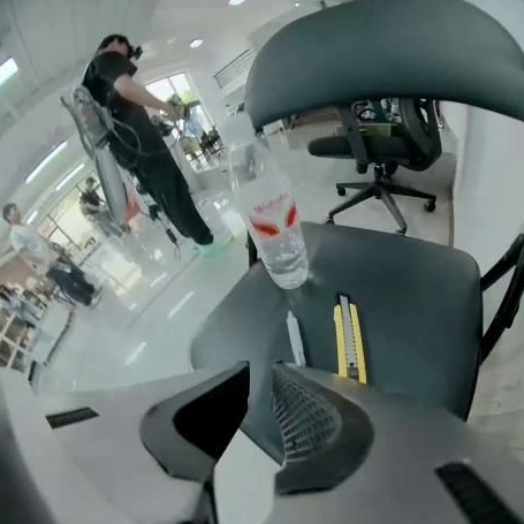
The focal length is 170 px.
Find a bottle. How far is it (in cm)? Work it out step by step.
Pixel: (276, 235)
Endpoints: (240, 213), (290, 189)
Size in the image = √((290 − 240)² + (213 − 189)²) = 55 px
Physical size ≈ 5.8 cm
Distance from the camera = focal length × physical size ÷ size in the image = 170 × 5.8 ÷ 55 = 17.9 cm
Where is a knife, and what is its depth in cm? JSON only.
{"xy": [348, 338], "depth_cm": 18.5}
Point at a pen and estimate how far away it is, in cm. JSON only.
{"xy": [294, 338], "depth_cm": 20.9}
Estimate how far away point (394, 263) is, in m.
0.226
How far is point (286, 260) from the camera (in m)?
0.218
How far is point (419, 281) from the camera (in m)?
0.192
